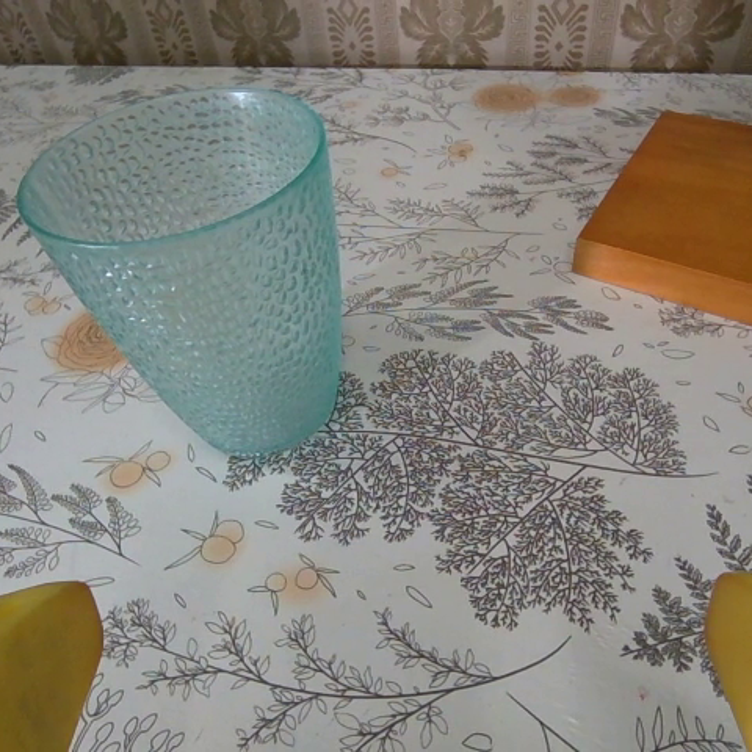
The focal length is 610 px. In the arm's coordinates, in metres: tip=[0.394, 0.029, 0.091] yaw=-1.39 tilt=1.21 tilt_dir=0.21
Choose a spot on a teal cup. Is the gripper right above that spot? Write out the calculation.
Teal cup: at (188, 259)
Spot straight below the gripper: (428, 739)
Gap right in the picture ≈ -0.044 m
Gap up in the picture ≈ 0.071 m
Picture right, in the arm's axes = (cos(yaw), sin(yaw)) = (cos(-1.39), sin(-1.39)) = (0.180, -0.984)
Picture up, in the arm's axes = (-sin(yaw), cos(yaw)) = (0.984, 0.180)
Move = gap right × picture right + gap up × picture up = -0.044 × (0.180, -0.984) + 0.071 × (0.984, 0.180) = (0.062, 0.056) m
Goal = tip + move = (0.394, 0.029) + (0.062, 0.056) = (0.456, 0.085) m
Length of the move = √(0.062² + 0.056²) = 0.084 m
Lined up (within 0.02 m)? 0.084 ≥ 0.02, so no
